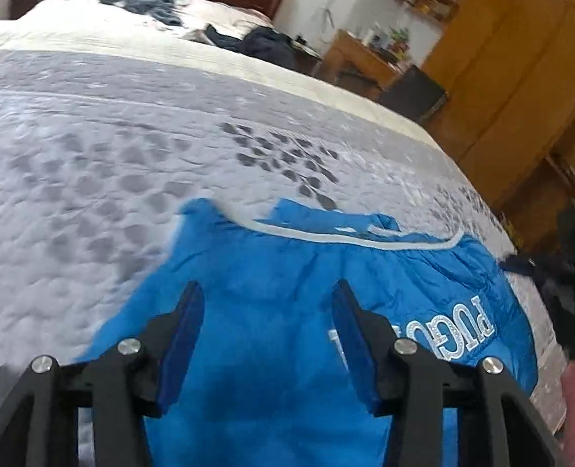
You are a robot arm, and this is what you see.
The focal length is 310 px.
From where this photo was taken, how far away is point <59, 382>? 0.059 m.
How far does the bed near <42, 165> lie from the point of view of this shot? 0.213 m.
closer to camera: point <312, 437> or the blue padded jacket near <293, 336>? Point <312, 437>.
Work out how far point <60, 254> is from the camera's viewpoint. 0.183 m.
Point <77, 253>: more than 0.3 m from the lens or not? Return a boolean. False
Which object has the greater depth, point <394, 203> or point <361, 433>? Point <394, 203>.
